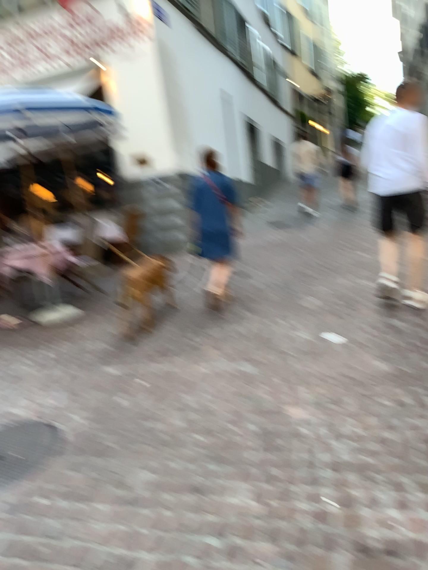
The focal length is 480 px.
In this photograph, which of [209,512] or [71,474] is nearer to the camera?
[209,512]

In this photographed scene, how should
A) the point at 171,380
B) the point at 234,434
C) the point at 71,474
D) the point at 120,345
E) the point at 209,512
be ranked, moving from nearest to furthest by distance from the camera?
the point at 209,512 → the point at 71,474 → the point at 234,434 → the point at 171,380 → the point at 120,345

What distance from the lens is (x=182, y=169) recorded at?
486 centimetres

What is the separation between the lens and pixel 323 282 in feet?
14.7

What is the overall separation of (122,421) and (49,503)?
709mm

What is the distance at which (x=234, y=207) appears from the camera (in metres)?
4.75

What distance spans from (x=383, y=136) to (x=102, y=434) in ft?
10.0

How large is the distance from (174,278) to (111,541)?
3252mm

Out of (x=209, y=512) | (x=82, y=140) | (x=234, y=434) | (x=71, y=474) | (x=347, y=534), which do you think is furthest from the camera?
(x=82, y=140)

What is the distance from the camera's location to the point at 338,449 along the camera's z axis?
88.7 inches

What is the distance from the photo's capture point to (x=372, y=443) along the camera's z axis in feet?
7.47

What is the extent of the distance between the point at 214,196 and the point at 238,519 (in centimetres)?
321

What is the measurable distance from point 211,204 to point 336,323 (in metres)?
1.62

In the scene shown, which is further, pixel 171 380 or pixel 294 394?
pixel 171 380

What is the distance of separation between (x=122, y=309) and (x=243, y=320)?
1044 millimetres

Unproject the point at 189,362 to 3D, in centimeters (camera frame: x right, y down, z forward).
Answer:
(-17, 62, 347)

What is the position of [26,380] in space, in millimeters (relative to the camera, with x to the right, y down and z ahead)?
(-1311, 719, 3344)

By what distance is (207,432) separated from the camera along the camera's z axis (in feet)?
8.36

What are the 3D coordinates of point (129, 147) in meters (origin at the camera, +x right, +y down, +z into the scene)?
(-0.79, -1.24, 4.47)

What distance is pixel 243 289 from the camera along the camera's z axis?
4.63 meters

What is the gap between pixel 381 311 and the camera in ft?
12.8

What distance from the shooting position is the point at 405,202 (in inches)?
156

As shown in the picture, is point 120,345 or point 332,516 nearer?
point 332,516
